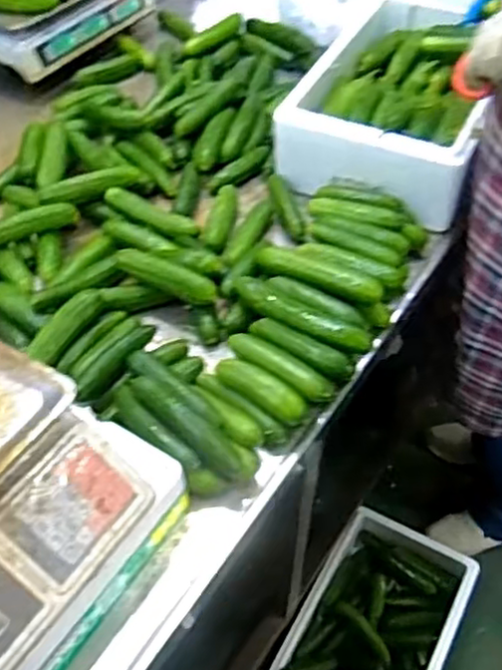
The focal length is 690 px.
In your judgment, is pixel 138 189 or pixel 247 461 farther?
pixel 138 189

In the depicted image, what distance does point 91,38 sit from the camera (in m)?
1.366

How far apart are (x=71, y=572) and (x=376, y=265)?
526mm

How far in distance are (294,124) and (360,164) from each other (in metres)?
0.112

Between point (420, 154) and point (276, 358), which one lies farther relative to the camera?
point (420, 154)

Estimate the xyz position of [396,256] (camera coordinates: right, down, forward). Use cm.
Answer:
(19.0, -9.8, 89.9)

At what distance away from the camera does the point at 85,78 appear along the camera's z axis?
4.496 ft

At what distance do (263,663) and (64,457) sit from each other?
0.901 m

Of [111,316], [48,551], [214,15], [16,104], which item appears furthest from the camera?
[214,15]

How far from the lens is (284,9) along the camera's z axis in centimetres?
133.2

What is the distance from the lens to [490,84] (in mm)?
845

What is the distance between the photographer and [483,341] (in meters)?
1.060

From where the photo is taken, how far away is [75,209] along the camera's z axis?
100.7cm

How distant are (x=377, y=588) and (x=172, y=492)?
888 mm

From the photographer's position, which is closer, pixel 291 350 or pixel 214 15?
pixel 291 350

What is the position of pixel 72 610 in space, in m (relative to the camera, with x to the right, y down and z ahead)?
(-0.156, 0.242, 0.590)

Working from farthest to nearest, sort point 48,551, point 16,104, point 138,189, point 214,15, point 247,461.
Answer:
point 214,15, point 16,104, point 138,189, point 247,461, point 48,551

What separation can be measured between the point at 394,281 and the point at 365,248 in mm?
69

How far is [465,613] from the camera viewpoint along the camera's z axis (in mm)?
1391

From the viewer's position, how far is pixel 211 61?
4.334 feet

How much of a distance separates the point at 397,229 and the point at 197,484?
17.58 inches

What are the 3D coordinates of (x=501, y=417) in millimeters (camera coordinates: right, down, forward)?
(433, 145, 1172)

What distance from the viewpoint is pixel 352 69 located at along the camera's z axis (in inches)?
46.87
